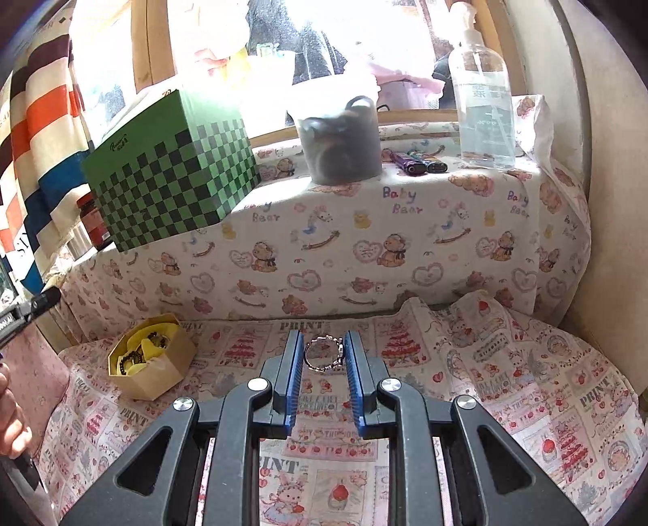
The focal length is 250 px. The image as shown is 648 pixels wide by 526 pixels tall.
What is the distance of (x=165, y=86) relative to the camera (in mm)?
160

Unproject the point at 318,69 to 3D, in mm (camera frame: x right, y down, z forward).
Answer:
(-12, -473, 434)

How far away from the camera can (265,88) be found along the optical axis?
54.3 cm

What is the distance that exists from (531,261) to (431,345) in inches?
5.96

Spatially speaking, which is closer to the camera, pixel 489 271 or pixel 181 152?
pixel 181 152

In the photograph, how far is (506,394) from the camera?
0.154 metres

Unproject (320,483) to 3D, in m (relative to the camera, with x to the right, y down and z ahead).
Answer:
(-0.002, 0.153, 0.133)

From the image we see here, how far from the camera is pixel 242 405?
0.067m

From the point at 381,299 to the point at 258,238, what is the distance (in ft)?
0.492

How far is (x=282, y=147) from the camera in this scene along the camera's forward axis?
0.295 m

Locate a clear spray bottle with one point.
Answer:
[481, 93]

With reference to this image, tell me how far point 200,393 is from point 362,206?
0.249 metres

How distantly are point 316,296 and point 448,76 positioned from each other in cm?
42.5

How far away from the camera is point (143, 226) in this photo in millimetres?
216

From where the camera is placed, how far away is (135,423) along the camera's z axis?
6.97 inches

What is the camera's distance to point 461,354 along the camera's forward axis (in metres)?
0.206

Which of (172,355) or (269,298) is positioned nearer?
(172,355)

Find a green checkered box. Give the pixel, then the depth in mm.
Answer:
(174, 165), 177 mm

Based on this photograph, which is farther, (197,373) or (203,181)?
(197,373)

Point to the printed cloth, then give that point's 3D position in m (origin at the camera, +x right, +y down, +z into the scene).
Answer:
(506,365), at (0.165, 0.083, 0.169)
